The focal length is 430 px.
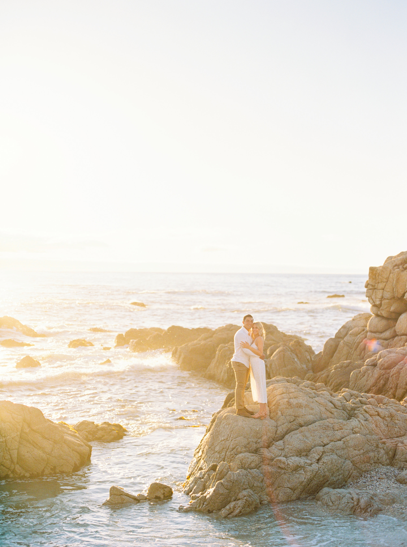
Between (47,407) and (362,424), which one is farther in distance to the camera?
(47,407)

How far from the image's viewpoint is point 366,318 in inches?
773

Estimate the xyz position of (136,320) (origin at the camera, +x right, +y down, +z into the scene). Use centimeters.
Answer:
(-623, 444, 4066)

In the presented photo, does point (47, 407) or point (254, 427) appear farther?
point (47, 407)

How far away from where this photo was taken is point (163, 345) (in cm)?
2608

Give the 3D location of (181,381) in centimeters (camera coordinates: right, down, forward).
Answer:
(-96, 478, 1934)

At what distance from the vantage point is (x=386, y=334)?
17375mm

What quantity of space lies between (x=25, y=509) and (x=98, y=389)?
372 inches

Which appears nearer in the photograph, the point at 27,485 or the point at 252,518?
the point at 252,518

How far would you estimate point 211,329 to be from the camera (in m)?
28.6

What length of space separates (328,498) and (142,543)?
330 centimetres

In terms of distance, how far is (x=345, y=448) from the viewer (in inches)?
338

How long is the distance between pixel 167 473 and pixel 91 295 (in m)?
59.7

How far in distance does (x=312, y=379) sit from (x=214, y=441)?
31.2 ft

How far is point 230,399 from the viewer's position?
12227 millimetres

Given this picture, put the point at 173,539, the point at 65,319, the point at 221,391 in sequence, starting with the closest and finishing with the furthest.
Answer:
1. the point at 173,539
2. the point at 221,391
3. the point at 65,319

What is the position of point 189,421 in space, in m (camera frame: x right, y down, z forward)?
(-0.44, 4.61, 13.58)

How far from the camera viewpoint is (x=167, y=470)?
9.89 m

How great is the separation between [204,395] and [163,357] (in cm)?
715

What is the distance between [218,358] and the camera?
20.1m

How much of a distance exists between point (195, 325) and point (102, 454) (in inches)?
1068

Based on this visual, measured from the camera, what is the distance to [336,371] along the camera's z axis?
621 inches

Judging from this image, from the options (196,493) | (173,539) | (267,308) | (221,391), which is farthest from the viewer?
(267,308)
